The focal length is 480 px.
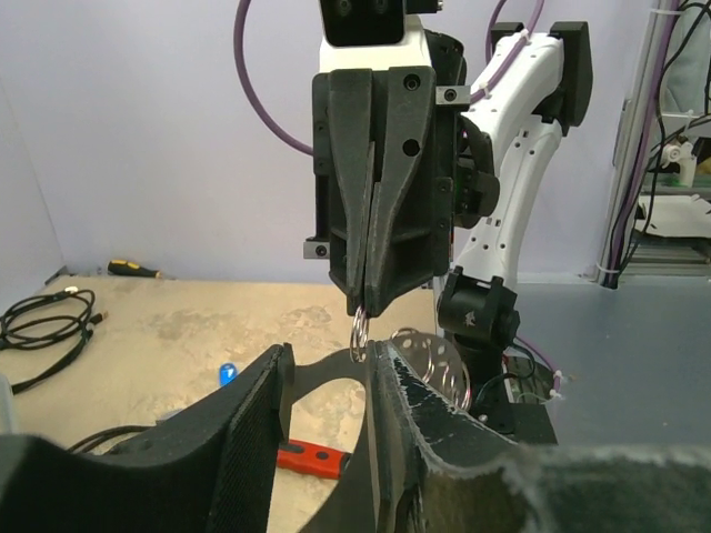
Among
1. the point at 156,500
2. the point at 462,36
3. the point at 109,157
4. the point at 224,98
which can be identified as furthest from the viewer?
the point at 109,157

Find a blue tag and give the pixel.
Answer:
(227, 374)

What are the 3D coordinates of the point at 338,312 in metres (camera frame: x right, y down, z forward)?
(-0.028, 0.074, 0.775)

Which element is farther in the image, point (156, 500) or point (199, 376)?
point (199, 376)

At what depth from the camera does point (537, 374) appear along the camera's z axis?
2.013ft

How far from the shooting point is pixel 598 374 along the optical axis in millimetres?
615

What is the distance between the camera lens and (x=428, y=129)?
0.222 meters

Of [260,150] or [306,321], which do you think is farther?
[260,150]

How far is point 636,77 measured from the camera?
68.6 cm

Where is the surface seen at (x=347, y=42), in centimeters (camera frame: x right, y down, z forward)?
(-0.4, -11.5, 24.5)

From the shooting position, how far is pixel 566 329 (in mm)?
707

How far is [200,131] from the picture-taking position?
81.0 cm

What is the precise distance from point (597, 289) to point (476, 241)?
1.274 feet

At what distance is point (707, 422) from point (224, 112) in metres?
0.793

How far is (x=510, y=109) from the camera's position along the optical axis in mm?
421

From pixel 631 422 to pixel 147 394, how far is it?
588 millimetres

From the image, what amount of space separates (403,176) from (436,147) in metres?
0.044

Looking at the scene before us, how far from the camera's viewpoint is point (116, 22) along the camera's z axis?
747 millimetres
